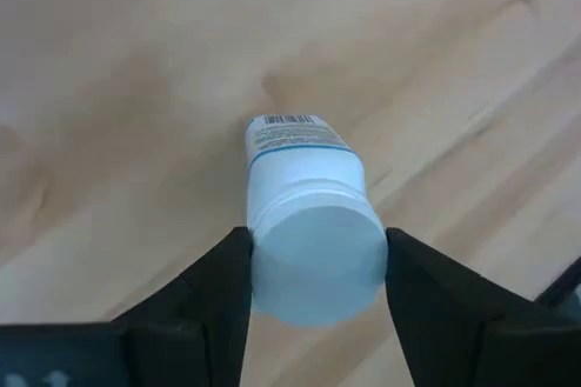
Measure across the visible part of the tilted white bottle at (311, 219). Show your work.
Real size ≈ 3.4 cm
Edges: (247, 220), (378, 218)
Size in pixels = √((378 − 247)² + (220 − 218)²) = 131 px
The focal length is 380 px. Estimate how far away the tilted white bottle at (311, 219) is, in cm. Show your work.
Distance = focal length × real size ÷ size in pixels = 380 × 3.4 ÷ 131 = 9.9 cm
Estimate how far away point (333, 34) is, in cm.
17.3
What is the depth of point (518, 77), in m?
0.21
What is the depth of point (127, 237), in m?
0.16
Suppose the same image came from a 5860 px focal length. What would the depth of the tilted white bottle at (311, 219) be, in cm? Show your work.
Distance = focal length × real size ÷ size in pixels = 5860 × 3.4 ÷ 131 = 152.1 cm
